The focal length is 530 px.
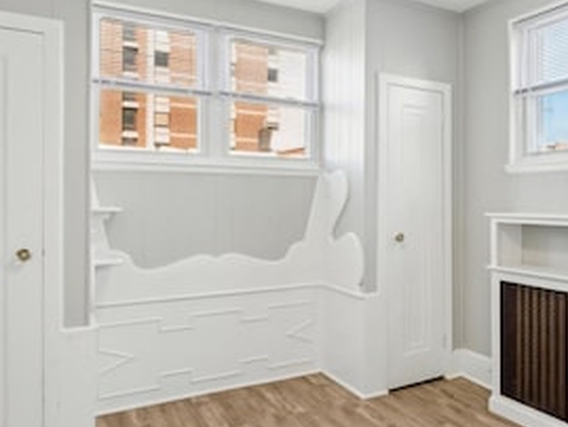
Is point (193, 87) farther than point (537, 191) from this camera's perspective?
Yes

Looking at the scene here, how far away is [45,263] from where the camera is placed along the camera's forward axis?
121 inches

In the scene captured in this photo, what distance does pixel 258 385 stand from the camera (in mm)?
4094

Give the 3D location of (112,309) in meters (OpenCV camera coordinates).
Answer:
(-0.99, 0.60, 3.86)

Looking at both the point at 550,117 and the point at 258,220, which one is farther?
the point at 258,220

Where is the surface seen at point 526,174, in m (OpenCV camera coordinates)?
(1.66, -0.27, 3.34)

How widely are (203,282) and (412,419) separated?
172 cm

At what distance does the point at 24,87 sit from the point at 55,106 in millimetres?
150

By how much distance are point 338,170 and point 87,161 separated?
1681 millimetres

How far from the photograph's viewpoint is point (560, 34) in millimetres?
3098

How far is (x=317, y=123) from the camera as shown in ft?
14.2

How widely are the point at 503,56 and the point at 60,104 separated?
272 cm

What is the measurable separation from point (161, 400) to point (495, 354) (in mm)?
2224

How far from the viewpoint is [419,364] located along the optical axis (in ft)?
12.7

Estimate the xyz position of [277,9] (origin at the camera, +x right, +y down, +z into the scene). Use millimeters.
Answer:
(1, -1568, 4186)

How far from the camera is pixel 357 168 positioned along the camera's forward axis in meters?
3.82

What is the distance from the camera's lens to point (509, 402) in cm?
309

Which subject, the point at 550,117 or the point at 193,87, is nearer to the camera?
the point at 550,117

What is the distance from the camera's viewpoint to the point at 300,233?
14.0 feet

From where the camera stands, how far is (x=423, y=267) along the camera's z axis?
12.7ft

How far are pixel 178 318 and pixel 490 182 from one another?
238 centimetres
